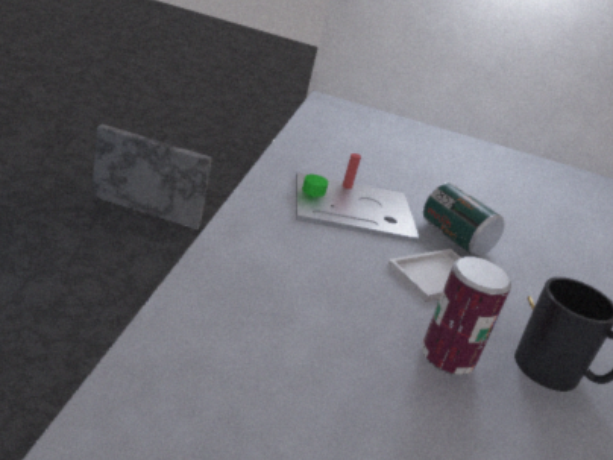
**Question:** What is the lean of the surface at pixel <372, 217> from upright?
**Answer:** 89°

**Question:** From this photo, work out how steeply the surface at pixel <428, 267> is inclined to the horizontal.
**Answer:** 1°

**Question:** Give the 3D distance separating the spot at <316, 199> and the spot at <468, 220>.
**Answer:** 234 millimetres

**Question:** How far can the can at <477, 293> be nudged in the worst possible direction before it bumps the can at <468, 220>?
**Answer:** 210 millimetres

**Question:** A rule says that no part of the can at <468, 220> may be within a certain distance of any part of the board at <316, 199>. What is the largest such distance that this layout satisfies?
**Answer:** 17 millimetres

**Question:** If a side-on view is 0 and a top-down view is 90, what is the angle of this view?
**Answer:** 29°

